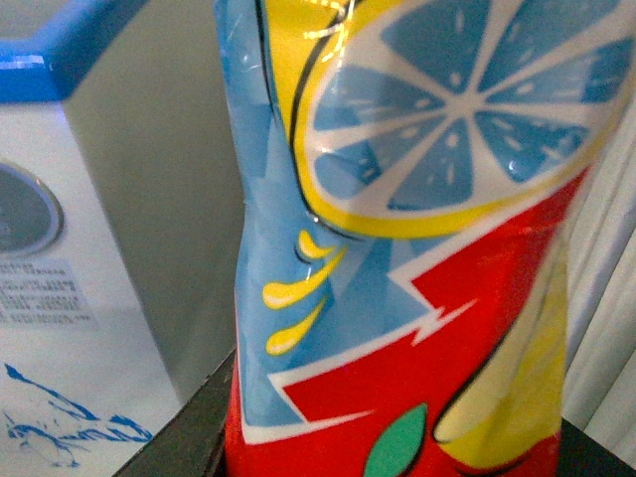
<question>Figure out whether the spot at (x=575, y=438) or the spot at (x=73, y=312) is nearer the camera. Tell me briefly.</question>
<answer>Going with the spot at (x=575, y=438).</answer>
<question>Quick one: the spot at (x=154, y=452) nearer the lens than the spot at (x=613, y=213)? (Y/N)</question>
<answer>Y</answer>
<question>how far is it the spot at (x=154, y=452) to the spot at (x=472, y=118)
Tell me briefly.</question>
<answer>I'd say 7.2 cm.</answer>
